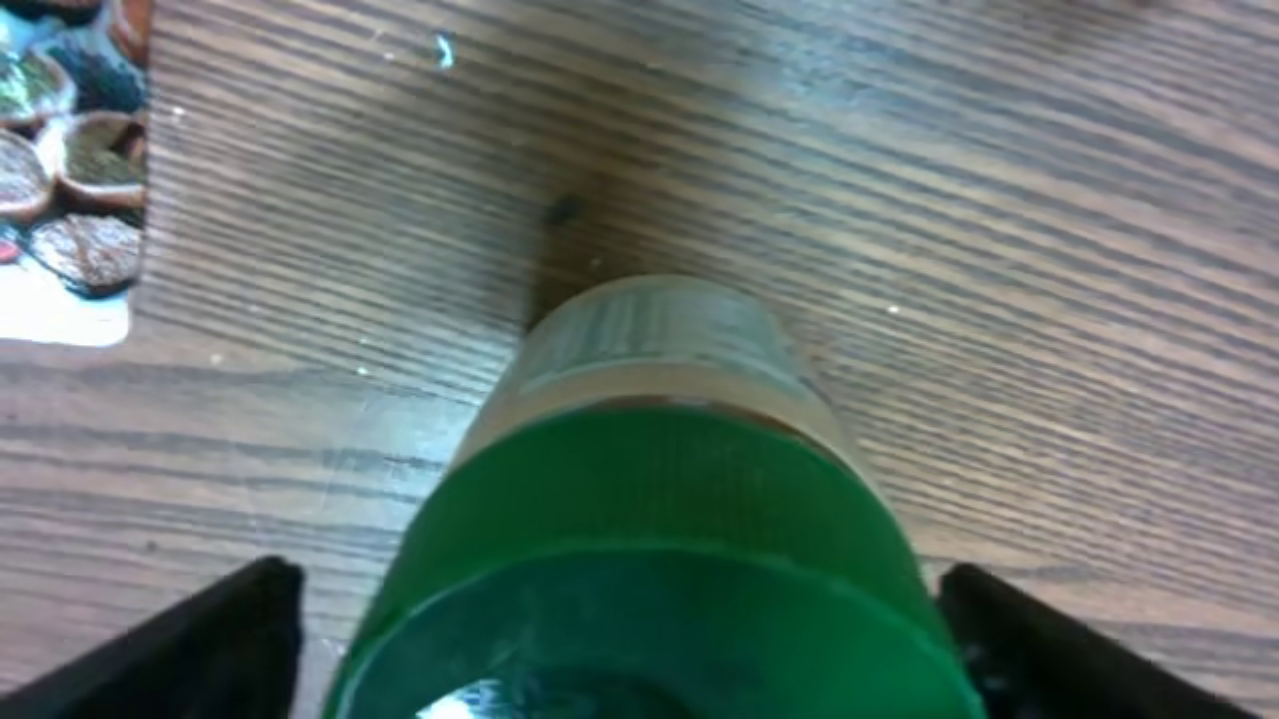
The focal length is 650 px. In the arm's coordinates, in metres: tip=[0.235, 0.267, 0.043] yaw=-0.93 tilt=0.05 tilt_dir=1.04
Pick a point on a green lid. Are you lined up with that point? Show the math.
Green lid: at (654, 568)
Where the gripper would land: (639, 429)
Gap right in the image ~ 0.003 m
Gap up in the image ~ 0.029 m (as if seen from straight overhead; perspective puts the point's pixel below the landing spot)
Image right, in the arm's axes = (cos(yaw), sin(yaw)) = (cos(-0.93), sin(-0.93)) = (0.598, -0.802)
Image up, in the arm's axes = (-sin(yaw), cos(yaw)) = (0.802, 0.598)
Move = gap right * image right + gap up * image up = 0.003 * (0.598, -0.802) + 0.029 * (0.802, 0.598) = (0.025, 0.015) m
Target = tip + move = (0.235, 0.267) + (0.025, 0.015) = (0.260, 0.282) m
Distance to move = sqrt(0.025**2 + 0.015**2) = 0.029 m
Lined up (within 0.02 m)? 0.029 >= 0.02, so no
